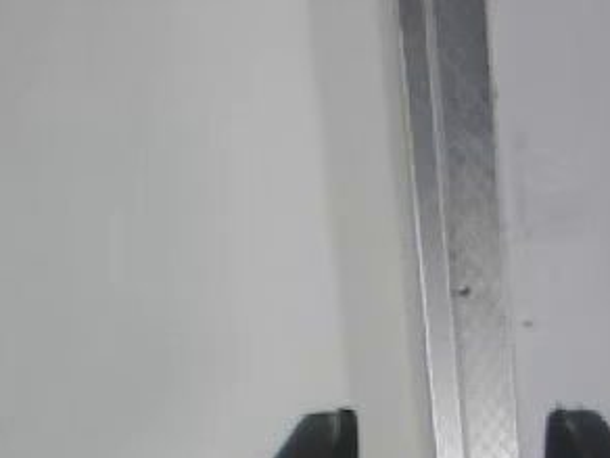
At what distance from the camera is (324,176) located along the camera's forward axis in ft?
0.625

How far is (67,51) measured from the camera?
18.8 centimetres

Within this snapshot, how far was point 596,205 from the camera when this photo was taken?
7.34 inches

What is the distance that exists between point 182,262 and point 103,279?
0.015 m

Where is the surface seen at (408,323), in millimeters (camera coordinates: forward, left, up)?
(196, -20, -18)

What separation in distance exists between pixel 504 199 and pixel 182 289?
0.062m

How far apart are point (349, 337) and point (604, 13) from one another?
7.7 centimetres

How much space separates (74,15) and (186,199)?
37 mm

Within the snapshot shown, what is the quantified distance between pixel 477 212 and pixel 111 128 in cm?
6.8

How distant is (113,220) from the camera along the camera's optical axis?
0.633ft

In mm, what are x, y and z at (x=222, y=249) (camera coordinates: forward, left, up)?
(194, 15, -4)

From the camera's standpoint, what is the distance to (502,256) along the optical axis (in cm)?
19.0

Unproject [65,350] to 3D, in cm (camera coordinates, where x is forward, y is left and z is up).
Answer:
(19.9, 4.4, -2.2)

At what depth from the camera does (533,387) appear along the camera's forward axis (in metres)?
0.196

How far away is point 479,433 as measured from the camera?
19.9cm

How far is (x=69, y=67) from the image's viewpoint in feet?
0.619

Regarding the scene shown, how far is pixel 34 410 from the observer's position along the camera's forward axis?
0.666 ft
